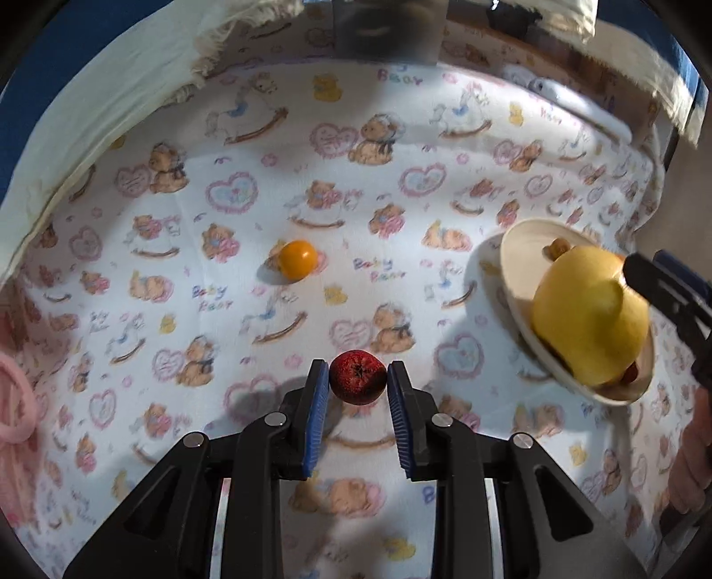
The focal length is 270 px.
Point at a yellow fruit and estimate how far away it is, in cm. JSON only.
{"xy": [297, 258], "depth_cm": 18.7}
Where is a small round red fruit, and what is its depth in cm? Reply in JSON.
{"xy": [357, 374], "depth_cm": 11.4}
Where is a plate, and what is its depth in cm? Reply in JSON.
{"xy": [525, 260], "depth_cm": 21.1}
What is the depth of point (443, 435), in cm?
7.2
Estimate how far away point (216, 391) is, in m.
0.147
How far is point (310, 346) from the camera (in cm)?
16.9
